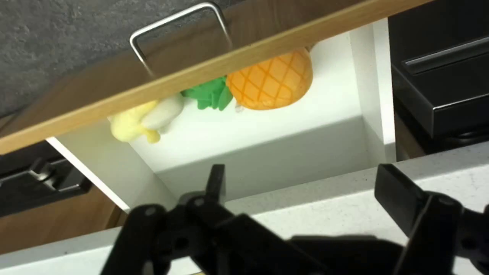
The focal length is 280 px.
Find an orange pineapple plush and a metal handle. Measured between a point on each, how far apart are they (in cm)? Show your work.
Orange pineapple plush: pixel (270, 84), depth ≈ 30.2 cm
Metal handle: pixel (141, 56), depth ≈ 31.2 cm
Difference in the image plane ≈ 14.6 cm
Depth difference = 31.2 − 30.2 = 1.0 cm
Distance = √(difference in the image plane² + depth difference²) = √(14.6² + 1.0²) = 14.6 cm
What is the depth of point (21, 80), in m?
1.21
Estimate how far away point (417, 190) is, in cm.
12.6
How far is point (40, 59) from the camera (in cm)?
115.2
